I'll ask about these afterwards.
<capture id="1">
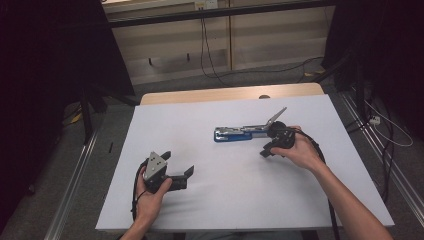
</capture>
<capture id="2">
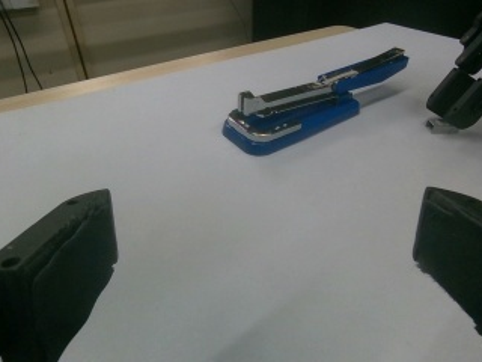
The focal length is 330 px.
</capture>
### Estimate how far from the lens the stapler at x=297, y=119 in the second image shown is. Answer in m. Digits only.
0.281

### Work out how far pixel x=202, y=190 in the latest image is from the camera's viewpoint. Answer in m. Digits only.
0.231

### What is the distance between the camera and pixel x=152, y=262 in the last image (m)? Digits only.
0.182

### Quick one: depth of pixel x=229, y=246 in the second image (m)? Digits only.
0.192

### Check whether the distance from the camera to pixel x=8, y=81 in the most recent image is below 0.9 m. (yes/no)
no

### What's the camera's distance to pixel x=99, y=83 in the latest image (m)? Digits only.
0.435

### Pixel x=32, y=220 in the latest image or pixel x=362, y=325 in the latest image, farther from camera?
pixel x=32, y=220 in the latest image

